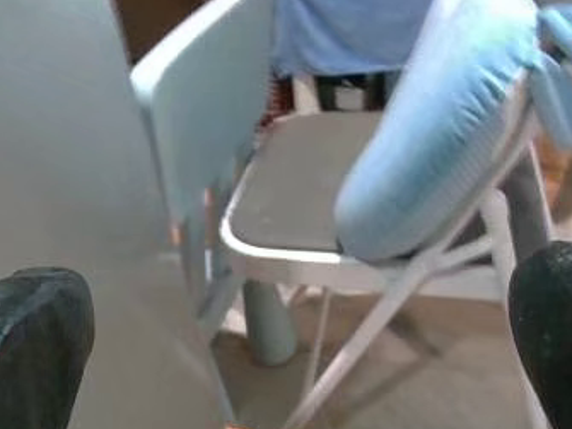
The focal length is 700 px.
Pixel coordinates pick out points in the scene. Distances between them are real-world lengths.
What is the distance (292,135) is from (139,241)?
0.508 meters

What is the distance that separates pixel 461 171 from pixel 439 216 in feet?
0.191

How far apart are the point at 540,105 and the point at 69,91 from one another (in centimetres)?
38.4

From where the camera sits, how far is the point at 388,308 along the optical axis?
77.9 centimetres

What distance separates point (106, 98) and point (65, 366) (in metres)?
0.435

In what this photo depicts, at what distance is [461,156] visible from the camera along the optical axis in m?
0.617

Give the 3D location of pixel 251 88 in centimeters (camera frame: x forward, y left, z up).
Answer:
(93.9, 4.6, 16.8)

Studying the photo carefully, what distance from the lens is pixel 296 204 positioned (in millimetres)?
882

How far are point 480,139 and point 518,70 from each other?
0.063m

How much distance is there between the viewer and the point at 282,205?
2.889 feet

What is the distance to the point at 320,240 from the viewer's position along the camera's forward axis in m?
0.819

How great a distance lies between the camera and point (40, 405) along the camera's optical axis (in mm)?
78

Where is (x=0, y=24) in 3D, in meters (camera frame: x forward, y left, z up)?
(0.383, 0.157, 0.104)

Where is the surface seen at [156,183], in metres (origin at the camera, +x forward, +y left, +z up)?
(0.580, 0.109, 0.025)

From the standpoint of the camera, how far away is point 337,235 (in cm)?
81.9

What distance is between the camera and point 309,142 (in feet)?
3.290

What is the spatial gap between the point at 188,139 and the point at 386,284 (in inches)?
10.73

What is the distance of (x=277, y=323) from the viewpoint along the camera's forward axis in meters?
1.187
